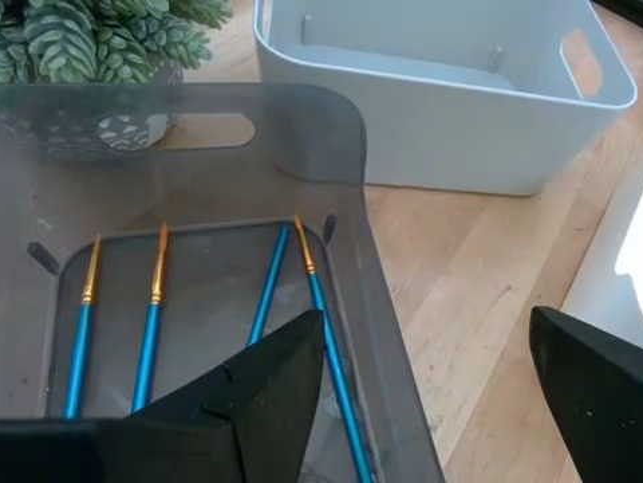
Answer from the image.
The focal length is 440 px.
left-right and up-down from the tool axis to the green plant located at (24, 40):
13.3 cm left / 7.1 cm up
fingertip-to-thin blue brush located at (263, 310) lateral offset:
6.7 cm left
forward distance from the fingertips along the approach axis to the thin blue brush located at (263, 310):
8.3 cm
